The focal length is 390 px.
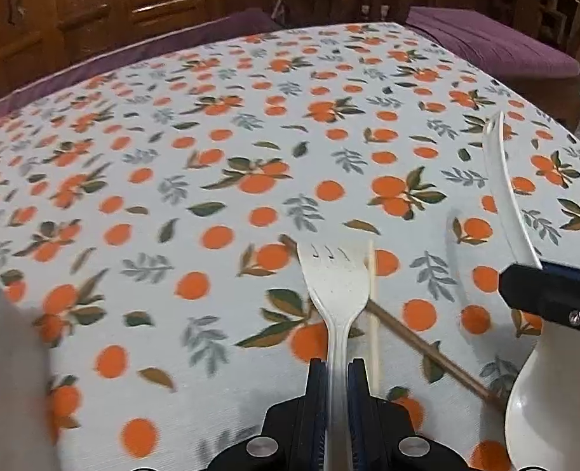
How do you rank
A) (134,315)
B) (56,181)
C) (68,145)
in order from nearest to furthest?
1. (134,315)
2. (56,181)
3. (68,145)

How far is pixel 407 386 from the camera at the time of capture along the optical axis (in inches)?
6.98

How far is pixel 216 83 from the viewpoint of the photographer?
437 mm

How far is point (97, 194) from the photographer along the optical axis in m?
0.306

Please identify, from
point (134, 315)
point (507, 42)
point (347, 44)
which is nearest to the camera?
point (134, 315)

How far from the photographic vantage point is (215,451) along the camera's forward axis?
161 millimetres

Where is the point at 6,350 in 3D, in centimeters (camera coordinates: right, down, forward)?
(-14.8, 5.3, 15.5)

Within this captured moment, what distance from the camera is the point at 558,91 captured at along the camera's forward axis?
852 mm

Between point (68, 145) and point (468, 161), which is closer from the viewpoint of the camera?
point (468, 161)

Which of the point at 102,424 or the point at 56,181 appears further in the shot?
the point at 56,181

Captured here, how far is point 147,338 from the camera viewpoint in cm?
20.7

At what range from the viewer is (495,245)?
0.239m

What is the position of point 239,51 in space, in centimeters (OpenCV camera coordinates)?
(-7.9, -26.7, 51.9)

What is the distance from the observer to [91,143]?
368 mm

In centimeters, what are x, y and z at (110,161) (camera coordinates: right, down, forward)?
(-17.1, -7.2, 33.9)

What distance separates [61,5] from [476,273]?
127.9cm

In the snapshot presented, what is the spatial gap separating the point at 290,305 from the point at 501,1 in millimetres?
1459

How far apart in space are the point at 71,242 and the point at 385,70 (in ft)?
1.288

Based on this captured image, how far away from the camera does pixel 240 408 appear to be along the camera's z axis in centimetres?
17.6

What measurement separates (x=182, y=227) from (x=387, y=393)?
0.570 ft

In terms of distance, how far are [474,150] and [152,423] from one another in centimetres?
32.5

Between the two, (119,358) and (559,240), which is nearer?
(119,358)

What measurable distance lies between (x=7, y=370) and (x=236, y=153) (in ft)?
0.789
